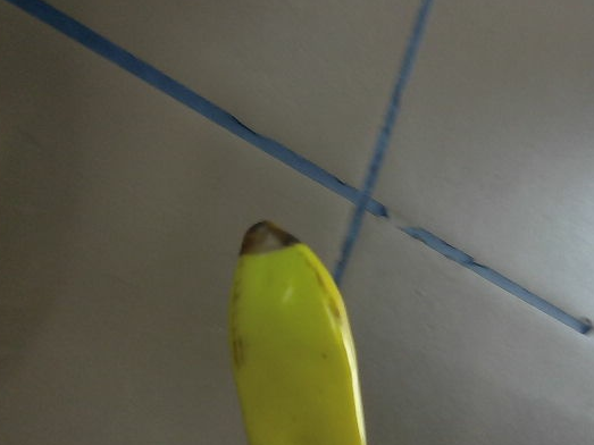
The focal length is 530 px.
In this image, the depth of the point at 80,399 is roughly 293 millimeters.
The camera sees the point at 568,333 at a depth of 521 millimeters.
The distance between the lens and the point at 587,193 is 528 millimeters.
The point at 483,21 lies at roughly 443 millimeters from the camera.
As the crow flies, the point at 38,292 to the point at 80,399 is 65 millimeters.
